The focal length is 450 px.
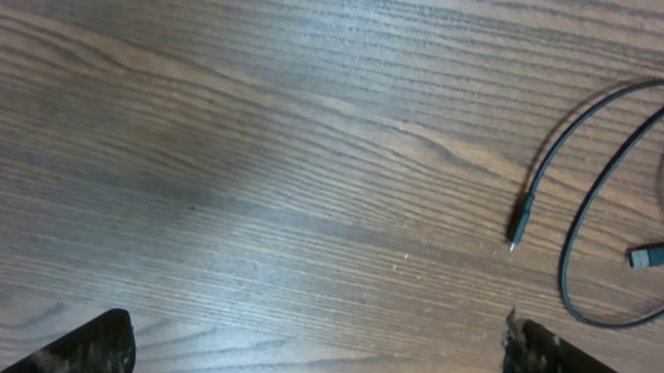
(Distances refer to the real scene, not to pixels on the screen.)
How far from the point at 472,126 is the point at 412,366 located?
183 mm

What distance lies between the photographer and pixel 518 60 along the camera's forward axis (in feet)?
0.893

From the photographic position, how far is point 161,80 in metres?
0.240

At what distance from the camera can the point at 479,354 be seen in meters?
0.344

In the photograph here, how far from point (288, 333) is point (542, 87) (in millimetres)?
231

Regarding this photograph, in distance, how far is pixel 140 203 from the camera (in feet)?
0.851

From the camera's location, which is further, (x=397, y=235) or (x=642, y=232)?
(x=642, y=232)

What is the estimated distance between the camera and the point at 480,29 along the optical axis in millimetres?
262

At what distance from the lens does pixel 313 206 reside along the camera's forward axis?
279mm

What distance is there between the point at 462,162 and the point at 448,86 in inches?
1.97

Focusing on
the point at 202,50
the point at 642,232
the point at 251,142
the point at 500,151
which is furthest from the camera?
the point at 642,232

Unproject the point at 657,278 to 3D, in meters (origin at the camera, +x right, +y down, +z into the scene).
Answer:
(0.254, 0.072, 0.351)

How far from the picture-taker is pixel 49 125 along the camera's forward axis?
0.777 feet

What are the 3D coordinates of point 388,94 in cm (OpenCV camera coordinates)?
(3.3, -5.4, 26.5)

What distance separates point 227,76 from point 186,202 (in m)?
0.078

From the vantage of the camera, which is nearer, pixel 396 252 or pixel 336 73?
pixel 336 73

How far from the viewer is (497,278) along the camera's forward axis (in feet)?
1.061

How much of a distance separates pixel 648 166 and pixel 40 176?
0.389 metres

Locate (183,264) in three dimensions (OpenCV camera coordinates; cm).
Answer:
(-9.2, 4.8, 27.7)

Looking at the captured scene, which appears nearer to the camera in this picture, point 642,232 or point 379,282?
point 379,282

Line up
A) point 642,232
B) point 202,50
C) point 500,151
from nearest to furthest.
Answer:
1. point 202,50
2. point 500,151
3. point 642,232

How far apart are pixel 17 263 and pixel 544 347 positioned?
11.17 inches

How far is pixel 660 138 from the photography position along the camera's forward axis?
309 millimetres
